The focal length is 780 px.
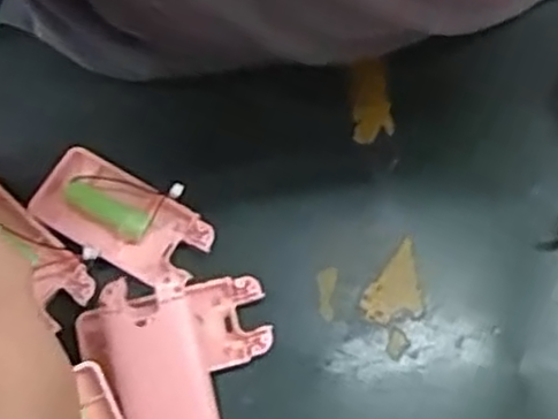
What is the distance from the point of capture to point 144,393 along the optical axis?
0.385m

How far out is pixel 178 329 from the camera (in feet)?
1.258

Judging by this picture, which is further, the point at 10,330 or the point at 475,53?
the point at 475,53

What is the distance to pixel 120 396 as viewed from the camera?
1.268 ft

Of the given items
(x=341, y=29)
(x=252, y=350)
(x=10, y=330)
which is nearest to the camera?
(x=10, y=330)

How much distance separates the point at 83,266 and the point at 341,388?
150mm

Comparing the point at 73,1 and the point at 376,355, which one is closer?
the point at 73,1

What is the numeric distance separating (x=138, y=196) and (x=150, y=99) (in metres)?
0.060

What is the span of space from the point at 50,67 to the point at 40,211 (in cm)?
8.3

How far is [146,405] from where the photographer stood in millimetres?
386

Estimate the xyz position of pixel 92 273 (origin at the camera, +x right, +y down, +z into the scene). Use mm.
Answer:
(-98, 34, 422)

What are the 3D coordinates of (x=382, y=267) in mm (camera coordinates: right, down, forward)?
(58, 32, 430)

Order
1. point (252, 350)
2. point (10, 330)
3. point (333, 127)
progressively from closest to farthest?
point (10, 330) → point (252, 350) → point (333, 127)

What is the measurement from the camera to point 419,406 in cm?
40.8

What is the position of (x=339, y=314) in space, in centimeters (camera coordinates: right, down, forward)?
(3.3, 5.7, 42.2)

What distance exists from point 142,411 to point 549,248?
239 mm

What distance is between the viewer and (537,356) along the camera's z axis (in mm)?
424

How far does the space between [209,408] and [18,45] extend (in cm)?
22.4

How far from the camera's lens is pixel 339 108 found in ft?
1.511

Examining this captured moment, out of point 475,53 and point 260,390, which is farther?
point 475,53

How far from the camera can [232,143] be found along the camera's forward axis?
457mm

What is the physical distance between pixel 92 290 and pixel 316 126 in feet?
0.514

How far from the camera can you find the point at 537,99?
470 millimetres
